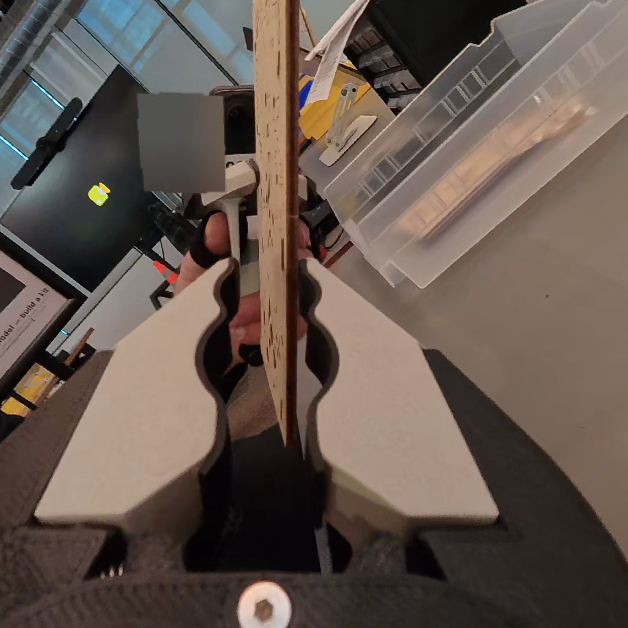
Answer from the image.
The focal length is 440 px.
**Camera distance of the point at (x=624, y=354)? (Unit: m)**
Maybe 0.270 meters.

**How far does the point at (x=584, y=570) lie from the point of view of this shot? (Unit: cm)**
6.2 centimeters from the camera.

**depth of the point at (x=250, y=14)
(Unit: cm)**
I'd estimate 447.6 centimeters.

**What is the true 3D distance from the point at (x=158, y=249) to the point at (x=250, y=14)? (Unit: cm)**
261.9 centimeters

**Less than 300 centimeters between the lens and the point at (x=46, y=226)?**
no

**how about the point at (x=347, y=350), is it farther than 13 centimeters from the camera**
no

